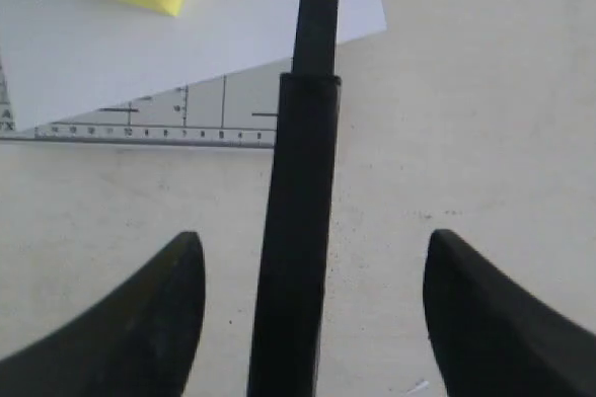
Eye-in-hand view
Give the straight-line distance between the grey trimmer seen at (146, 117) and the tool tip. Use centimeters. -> 18.0 cm.
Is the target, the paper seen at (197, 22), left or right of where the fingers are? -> Left.
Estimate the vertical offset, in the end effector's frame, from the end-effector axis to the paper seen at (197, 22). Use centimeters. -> 3.3 cm up.
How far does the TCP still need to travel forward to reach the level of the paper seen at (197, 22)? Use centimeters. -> 17.5 cm.
